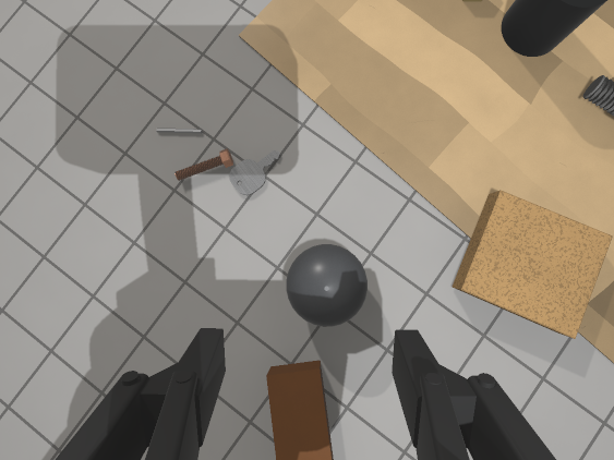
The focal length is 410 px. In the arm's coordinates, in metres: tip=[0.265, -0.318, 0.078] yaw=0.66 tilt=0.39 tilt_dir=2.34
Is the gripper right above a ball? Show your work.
Ball: at (326, 285)
Going straight down, the gripper lands at: (317, 307)
Gap right in the image ≈ 0.006 m
Gap up in the image ≈ 0.014 m
Image right, in the arm's axes = (cos(yaw), sin(yaw)) = (cos(0.66), sin(0.66)) = (0.790, 0.613)
Image up, in the arm's axes = (-sin(yaw), cos(yaw)) = (-0.613, 0.790)
Move = gap right × image right + gap up × image up = 0.006 × (0.790, 0.613) + 0.014 × (-0.613, 0.790) = (-0.004, 0.015) m
New position = tip + move = (0.265, -0.318) + (-0.004, 0.015) = (0.261, -0.303) m
Distance to move = √((-0.004)² + 0.015²) = 0.016 m
Lined up (within 0.02 m)? 0.016 < 0.02, so yes
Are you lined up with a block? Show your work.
Block: at (299, 415)
Going straight down, the gripper lands at: (317, 307)
Gap right in the image ≈ -0.012 m
Gap up in the image ≈ -0.078 m
Image right, in the arm's axes = (cos(yaw), sin(yaw)) = (cos(0.66), sin(0.66)) = (0.790, 0.613)
Image up, in the arm's axes = (-sin(yaw), cos(yaw)) = (-0.613, 0.790)
Move = gap right × image right + gap up × image up = -0.012 × (0.790, 0.613) + (-0.078) × (-0.613, 0.790) = (0.038, -0.069) m
New position = tip + move = (0.265, -0.318) + (0.038, -0.069) = (0.303, -0.387) m
Distance to move = √(0.038² + (-0.069)²) = 0.079 m
Lined up (within 0.02 m)? 0.079 ≥ 0.02, so no
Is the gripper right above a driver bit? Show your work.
Driver bit: at (179, 130)
Going straight down, the gripper lands at: (317, 307)
Gap right in the image ≈ -0.113 m
Gap up in the image ≈ 0.131 m
Image right, in the arm's axes = (cos(yaw), sin(yaw)) = (cos(0.66), sin(0.66)) = (0.790, 0.613)
Image up, in the arm's axes = (-sin(yaw), cos(yaw)) = (-0.613, 0.790)
Move = gap right × image right + gap up × image up = -0.113 × (0.790, 0.613) + 0.131 × (-0.613, 0.790) = (-0.170, 0.034) m
New position = tip + move = (0.265, -0.318) + (-0.170, 0.034) = (0.095, -0.284) m
Distance to move = √((-0.170)² + 0.034²) = 0.173 m
Lined up (within 0.02 m)? 0.173 ≥ 0.02, so no
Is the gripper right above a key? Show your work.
Key: at (251, 173)
Going straight down, the gripper lands at: (317, 307)
Gap right in the image ≈ -0.054 m
Gap up in the image ≈ 0.095 m
Image right, in the arm's axes = (cos(yaw), sin(yaw)) = (cos(0.66), sin(0.66)) = (0.790, 0.613)
Image up, in the arm's axes = (-sin(yaw), cos(yaw)) = (-0.613, 0.790)
Move = gap right × image right + gap up × image up = -0.054 × (0.790, 0.613) + 0.095 × (-0.613, 0.790) = (-0.101, 0.042) m
New position = tip + move = (0.265, -0.318) + (-0.101, 0.042) = (0.164, -0.276) m
Distance to move = √((-0.101)² + 0.042²) = 0.109 m
Lined up (within 0.02 m)? 0.109 ≥ 0.02, so no
